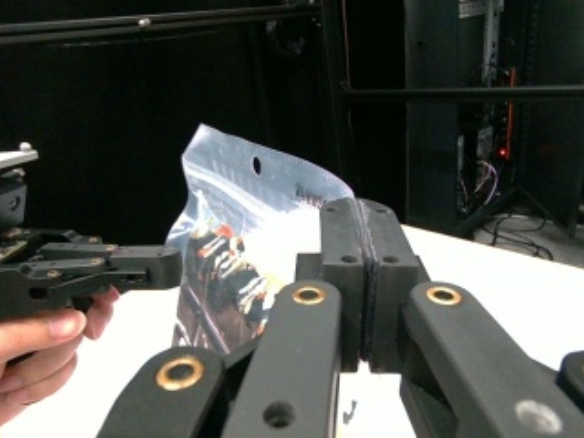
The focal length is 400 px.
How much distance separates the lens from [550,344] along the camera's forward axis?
33.6 cm

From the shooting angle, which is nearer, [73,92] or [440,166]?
[73,92]

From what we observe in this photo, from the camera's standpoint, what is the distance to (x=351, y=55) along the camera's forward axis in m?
1.50

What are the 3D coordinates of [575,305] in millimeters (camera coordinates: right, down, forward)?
(282, 86, 373)

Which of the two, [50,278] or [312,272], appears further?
[50,278]

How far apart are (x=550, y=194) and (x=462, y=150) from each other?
0.41m

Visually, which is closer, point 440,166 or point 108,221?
point 108,221

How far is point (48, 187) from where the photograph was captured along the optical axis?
3.507ft

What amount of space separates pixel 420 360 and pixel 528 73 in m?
2.03

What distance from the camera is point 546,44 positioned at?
1.50 metres

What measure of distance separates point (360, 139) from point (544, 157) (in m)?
0.81

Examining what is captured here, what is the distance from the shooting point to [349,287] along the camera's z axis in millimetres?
81

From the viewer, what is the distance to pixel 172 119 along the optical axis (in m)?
1.23

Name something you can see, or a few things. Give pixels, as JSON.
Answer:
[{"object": "bag", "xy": [243, 238]}]

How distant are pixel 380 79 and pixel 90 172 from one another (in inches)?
39.77

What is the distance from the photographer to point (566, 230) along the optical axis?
149.8 cm

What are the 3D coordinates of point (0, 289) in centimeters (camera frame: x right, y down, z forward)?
(-15.2, 3.7, 21.6)

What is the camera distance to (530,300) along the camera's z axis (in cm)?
39.2
